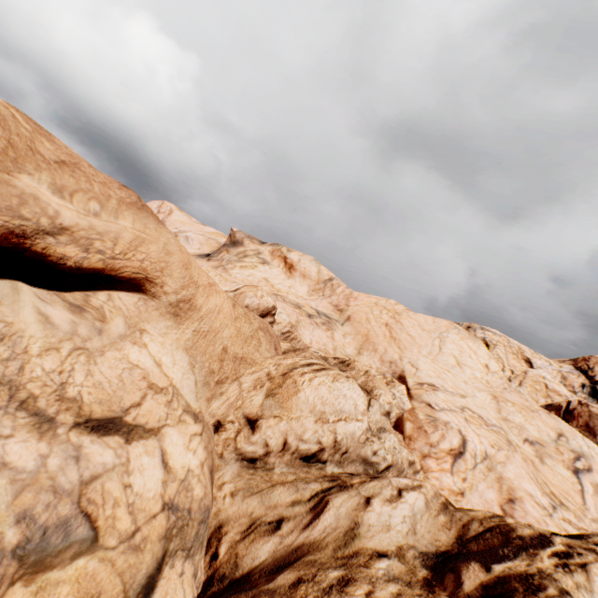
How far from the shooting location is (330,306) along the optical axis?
29.1 meters

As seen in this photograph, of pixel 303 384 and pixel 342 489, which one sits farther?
pixel 303 384

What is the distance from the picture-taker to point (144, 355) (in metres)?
8.09

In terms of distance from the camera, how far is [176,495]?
7.00 metres

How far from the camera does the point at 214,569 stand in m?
6.92

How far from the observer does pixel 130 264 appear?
823 centimetres

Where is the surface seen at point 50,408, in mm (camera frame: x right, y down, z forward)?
(-4722, 2090, 5691)

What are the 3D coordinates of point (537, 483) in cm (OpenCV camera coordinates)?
(1105, 854, 1384)

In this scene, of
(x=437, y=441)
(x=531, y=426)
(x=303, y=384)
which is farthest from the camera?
(x=531, y=426)

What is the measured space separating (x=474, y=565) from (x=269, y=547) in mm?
4182

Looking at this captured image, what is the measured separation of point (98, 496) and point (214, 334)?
18.2ft

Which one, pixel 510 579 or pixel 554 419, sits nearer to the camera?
pixel 510 579

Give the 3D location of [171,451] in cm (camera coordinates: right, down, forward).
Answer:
(-320, 383, 749)

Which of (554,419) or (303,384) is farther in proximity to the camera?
(554,419)

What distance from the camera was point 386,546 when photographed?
5.95 m

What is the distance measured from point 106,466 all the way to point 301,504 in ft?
15.5

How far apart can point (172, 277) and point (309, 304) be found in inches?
756

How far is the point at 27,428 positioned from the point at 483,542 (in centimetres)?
879

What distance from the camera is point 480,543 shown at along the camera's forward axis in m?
5.93

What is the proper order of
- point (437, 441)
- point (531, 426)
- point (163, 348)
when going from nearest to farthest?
1. point (163, 348)
2. point (437, 441)
3. point (531, 426)

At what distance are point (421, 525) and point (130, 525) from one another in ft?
19.4

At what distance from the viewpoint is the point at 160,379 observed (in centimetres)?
830

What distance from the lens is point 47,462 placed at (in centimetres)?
504
